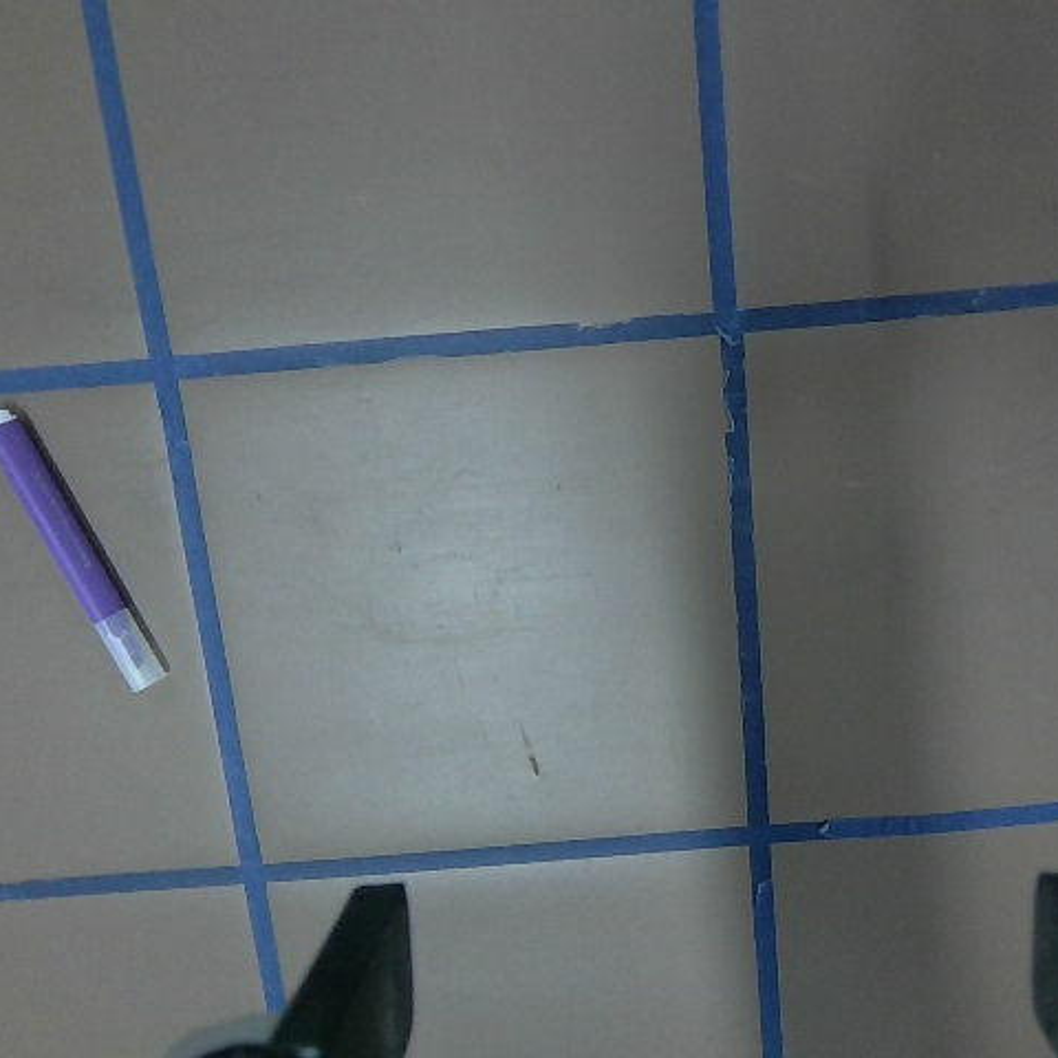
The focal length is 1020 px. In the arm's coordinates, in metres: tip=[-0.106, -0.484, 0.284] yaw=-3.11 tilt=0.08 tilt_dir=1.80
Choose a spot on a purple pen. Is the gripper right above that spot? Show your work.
Purple pen: at (9, 441)
Going straight down, the gripper lands at: (658, 537)
Error right in the picture: about -0.273 m
Error up in the picture: about 0.051 m
Picture right, in the arm's axes = (cos(yaw), sin(yaw)) = (cos(-3.11), sin(-3.11)) = (-1.000, -0.032)
Picture up, in the arm's axes = (-sin(yaw), cos(yaw)) = (0.032, -1.000)
Move = error right * picture right + error up * picture up = -0.273 * (-1.000, -0.032) + 0.051 * (0.032, -1.000) = (0.275, -0.042) m
Goal = tip + move = (-0.106, -0.484) + (0.275, -0.042) = (0.169, -0.526) m
Distance to move = sqrt(0.275^2 + (-0.042)^2) = 0.278 m
Lined up (within 0.02 m)? 0.278 >= 0.02, so no
